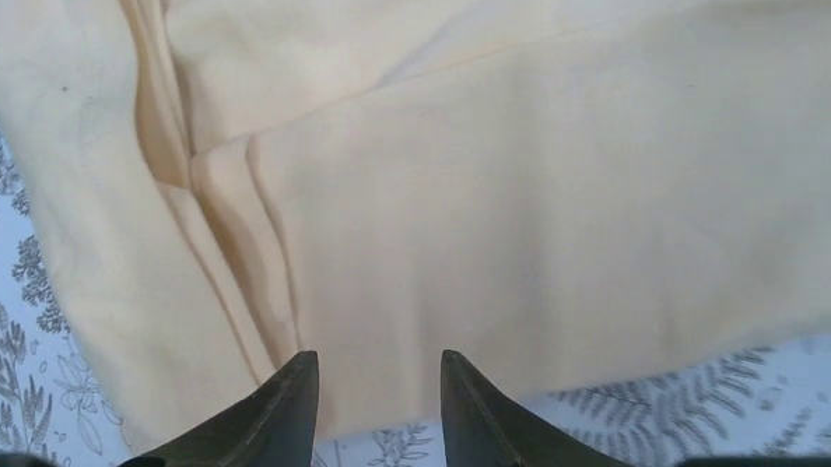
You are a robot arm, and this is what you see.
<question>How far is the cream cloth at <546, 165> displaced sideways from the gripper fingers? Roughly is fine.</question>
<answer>right 6 centimeters</answer>
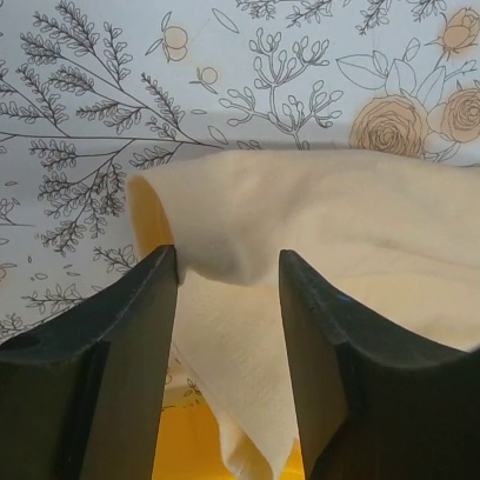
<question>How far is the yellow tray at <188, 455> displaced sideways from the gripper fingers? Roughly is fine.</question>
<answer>left 2 centimeters</answer>
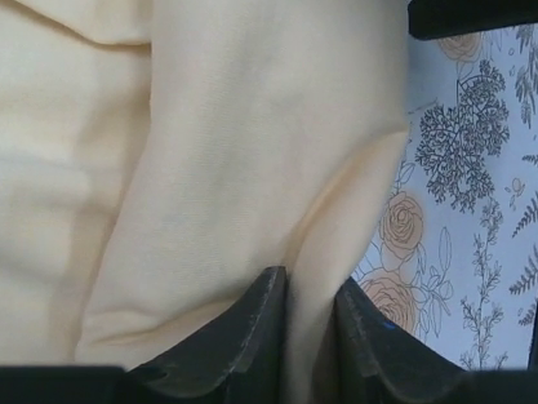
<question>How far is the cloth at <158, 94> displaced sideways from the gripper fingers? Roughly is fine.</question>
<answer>left 4 centimeters</answer>
